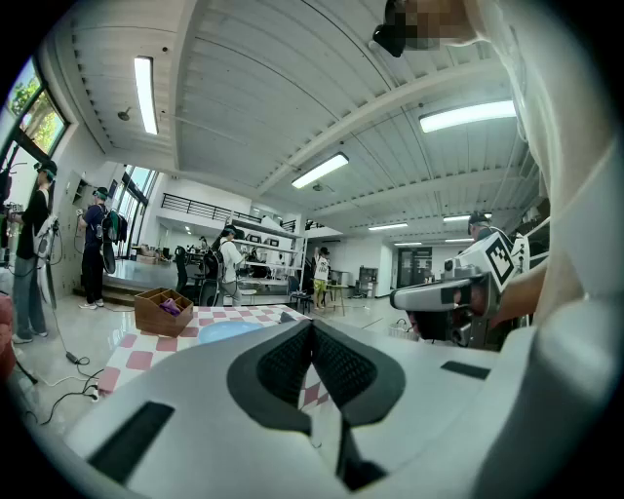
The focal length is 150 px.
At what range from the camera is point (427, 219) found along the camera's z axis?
12.887 ft

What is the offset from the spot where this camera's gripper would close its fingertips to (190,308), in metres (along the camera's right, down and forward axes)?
(-0.506, 0.201, 0.374)

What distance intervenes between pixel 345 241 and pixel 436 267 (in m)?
3.73

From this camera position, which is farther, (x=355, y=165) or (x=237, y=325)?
(x=355, y=165)

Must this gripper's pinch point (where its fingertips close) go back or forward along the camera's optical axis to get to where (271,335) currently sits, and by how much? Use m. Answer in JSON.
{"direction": "back", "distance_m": 0.037}

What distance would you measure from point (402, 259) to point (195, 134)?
23.052 feet

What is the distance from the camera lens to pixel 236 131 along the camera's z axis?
1699mm

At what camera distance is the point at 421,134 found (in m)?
1.41

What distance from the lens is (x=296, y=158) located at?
218.1cm

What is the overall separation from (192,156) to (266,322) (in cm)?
332.1

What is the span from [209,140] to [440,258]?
751.8 centimetres

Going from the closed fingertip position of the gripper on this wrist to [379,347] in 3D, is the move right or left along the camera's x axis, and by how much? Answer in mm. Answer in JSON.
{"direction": "right", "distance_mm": 26}

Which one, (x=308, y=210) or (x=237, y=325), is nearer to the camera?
(x=237, y=325)

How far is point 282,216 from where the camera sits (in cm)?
556.8

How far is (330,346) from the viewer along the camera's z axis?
7.7cm

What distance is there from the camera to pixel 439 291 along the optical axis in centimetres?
13.7

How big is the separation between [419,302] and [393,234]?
6.07 m

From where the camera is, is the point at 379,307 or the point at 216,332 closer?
the point at 216,332

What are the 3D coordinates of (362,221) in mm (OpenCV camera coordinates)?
(1786, -894, 4925)

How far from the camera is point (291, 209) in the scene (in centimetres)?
423.8

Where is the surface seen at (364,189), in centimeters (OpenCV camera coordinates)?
(119.9, -130.4, 308.3)

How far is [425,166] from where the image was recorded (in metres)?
1.97

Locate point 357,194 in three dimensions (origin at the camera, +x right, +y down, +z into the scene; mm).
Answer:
(1118, -1277, 3344)

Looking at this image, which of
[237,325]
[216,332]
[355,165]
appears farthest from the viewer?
[355,165]

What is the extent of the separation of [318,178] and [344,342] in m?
3.20

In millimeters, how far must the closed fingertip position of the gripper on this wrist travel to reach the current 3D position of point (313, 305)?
3970

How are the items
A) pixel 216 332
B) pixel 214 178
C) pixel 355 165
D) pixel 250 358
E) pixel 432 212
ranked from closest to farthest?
pixel 250 358, pixel 216 332, pixel 355 165, pixel 214 178, pixel 432 212
